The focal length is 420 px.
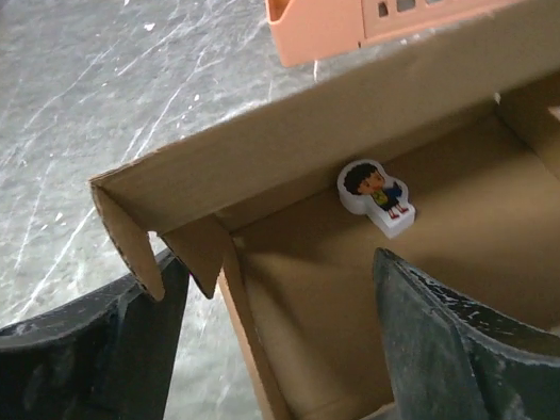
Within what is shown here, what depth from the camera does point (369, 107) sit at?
12.3 cm

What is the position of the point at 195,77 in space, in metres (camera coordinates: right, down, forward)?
(-0.074, -0.116, 0.367)

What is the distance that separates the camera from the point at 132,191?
0.114 meters

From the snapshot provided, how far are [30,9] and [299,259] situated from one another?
505 millimetres

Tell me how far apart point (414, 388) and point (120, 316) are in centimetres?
7.6

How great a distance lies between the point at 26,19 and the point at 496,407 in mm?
619

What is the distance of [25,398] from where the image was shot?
0.063 meters

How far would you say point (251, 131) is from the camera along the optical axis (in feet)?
0.377

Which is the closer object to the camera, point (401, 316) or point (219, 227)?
point (401, 316)

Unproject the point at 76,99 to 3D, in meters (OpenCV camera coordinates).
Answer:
(-0.194, -0.105, 0.397)

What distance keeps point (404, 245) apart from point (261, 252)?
0.085 meters

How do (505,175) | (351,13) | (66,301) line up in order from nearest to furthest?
(505,175) → (66,301) → (351,13)

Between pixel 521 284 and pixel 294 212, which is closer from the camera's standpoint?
pixel 521 284

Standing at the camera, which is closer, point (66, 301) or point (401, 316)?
point (401, 316)

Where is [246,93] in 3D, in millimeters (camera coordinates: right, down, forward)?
(-27, -95, 339)

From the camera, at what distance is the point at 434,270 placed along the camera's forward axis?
8.92 inches

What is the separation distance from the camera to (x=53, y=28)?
1.576 ft

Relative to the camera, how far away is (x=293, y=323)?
232 mm

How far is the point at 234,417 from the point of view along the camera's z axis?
0.217m

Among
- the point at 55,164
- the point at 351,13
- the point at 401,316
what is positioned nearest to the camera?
the point at 401,316

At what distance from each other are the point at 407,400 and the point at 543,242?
15.3cm

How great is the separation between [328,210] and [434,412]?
17.3 centimetres

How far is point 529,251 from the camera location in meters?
0.218
